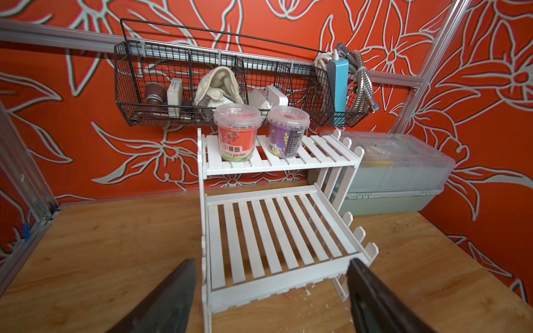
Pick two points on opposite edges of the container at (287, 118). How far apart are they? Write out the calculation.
Physical size ≈ 5.6 cm
Opposite edges: (269, 124), (301, 138)
Apparent size = √((301 - 269)² + (138 - 124)²) = 35 px
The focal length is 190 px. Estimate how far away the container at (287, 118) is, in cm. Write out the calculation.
Depth = focal length · physical size / apparent size = 190 · 5.6 / 35 = 30.4 cm
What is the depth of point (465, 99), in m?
0.619
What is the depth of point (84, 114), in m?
0.454
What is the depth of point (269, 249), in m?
0.341
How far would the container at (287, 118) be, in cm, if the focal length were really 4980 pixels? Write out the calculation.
Depth = focal length · physical size / apparent size = 4980 · 5.6 / 35 = 796.8 cm
